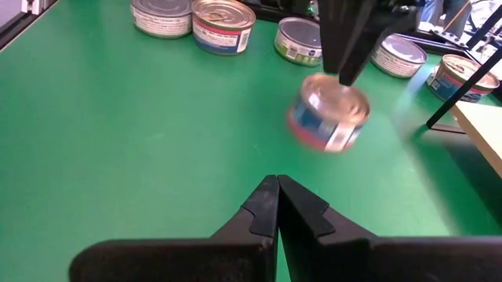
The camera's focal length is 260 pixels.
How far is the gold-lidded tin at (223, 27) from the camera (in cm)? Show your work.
Real size ≈ 7.8 cm
Endpoints: (193, 27), (252, 27)
Size in pixels = 252 - 193 = 59 px
Depth = focal length · real size / size in pixels = 260 · 7.8 / 59 = 34.4 cm
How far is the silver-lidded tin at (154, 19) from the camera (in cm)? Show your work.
Real size ≈ 7.4 cm
Endpoints: (133, 19), (190, 19)
Size in pixels = 190 - 133 = 57 px
Depth = focal length · real size / size in pixels = 260 · 7.4 / 57 = 33.8 cm
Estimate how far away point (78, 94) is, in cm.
24.8
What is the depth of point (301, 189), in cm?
8.9
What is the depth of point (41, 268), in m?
0.153
